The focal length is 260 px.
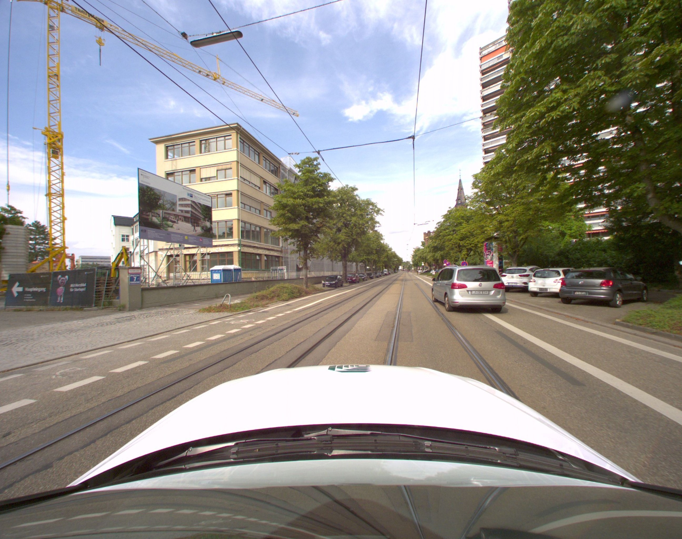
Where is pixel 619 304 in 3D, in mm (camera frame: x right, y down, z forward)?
(10072, 1332, 9382)

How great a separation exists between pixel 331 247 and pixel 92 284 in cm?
2132

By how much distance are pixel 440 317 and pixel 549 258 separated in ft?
72.5

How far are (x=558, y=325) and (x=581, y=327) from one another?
1.50 feet

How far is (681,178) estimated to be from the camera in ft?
25.5

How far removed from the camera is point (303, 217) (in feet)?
68.8

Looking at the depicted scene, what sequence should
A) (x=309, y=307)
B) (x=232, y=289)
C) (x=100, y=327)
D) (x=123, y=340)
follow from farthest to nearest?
1. (x=232, y=289)
2. (x=309, y=307)
3. (x=100, y=327)
4. (x=123, y=340)

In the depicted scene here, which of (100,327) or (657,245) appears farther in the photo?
(657,245)

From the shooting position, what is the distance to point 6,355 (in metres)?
5.78

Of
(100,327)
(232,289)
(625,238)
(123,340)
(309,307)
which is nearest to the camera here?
(123,340)

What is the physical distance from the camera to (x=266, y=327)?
756 centimetres

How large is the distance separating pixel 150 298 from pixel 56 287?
5.23m

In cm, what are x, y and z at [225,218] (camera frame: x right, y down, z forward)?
(-1593, -649, 3381)

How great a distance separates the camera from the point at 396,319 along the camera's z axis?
315 inches

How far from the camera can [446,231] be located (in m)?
38.7

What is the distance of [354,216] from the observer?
109 ft

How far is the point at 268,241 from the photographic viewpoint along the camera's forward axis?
1670 inches

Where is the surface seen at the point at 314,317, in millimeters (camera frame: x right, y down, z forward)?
(-1079, 1678, 8785)

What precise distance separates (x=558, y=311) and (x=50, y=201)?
139ft

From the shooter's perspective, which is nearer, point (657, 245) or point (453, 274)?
point (453, 274)

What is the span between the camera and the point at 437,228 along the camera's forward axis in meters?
38.0

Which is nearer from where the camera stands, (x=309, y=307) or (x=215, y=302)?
(x=309, y=307)

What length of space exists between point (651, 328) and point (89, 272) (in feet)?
66.3
